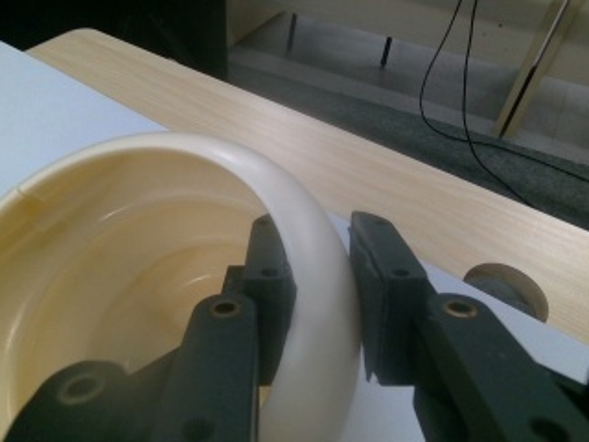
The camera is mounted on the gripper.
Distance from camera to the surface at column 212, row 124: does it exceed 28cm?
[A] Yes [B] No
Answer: [A] Yes
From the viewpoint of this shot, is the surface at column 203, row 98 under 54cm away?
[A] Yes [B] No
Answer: [A] Yes
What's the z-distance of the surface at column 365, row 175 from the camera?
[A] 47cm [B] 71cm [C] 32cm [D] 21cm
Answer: [C] 32cm
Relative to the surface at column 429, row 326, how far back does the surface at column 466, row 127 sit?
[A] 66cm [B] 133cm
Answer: [B] 133cm
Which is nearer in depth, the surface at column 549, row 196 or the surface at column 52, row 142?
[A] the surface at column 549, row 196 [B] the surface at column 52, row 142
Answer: [B] the surface at column 52, row 142
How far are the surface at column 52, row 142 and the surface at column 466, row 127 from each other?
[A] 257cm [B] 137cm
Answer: [B] 137cm
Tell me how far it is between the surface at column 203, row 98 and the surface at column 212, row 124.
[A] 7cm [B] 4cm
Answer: [B] 4cm
